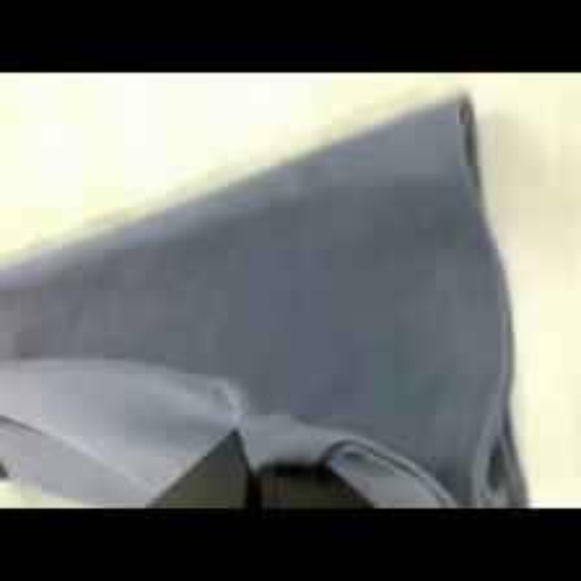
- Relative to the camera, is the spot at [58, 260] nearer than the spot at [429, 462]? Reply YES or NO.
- NO.
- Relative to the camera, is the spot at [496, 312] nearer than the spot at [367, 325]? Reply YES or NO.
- YES.
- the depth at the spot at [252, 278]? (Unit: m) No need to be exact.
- 0.25m.
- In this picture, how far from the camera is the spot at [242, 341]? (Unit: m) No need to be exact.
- 0.26m.
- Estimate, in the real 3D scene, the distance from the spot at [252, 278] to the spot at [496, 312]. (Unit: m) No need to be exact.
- 0.10m.
